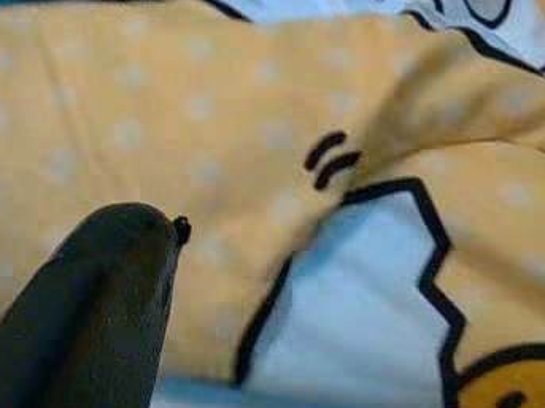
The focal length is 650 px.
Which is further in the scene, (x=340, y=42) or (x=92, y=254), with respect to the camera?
(x=340, y=42)

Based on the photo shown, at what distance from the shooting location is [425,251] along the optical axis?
0.218 m

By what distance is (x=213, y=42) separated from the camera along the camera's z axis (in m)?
0.239

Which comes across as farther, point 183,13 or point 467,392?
point 183,13

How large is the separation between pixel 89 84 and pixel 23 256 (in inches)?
2.48

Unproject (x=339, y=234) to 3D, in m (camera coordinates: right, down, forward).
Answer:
(0.023, 0.010, 0.220)

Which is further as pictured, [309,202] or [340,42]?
[340,42]

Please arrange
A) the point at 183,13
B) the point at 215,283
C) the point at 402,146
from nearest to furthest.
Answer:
the point at 215,283 < the point at 402,146 < the point at 183,13

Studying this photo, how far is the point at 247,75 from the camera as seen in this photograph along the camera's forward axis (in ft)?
0.754

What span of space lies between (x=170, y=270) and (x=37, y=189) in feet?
0.468

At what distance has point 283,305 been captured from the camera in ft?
0.692

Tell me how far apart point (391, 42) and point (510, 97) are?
0.048 m

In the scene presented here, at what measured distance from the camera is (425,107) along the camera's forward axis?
0.224 metres

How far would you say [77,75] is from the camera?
237mm

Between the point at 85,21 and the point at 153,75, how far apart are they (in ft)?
0.135

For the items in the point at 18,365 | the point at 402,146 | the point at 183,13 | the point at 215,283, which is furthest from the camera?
the point at 183,13

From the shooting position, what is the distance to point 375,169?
22.5 centimetres

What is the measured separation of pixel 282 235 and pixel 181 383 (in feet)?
0.254

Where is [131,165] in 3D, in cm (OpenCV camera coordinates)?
(-4.8, -1.3, 22.6)

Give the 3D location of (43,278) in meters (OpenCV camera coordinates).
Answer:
(-0.026, 0.009, 0.079)

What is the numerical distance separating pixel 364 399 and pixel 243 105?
107mm

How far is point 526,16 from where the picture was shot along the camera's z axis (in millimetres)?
285

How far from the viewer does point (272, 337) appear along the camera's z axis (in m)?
0.209
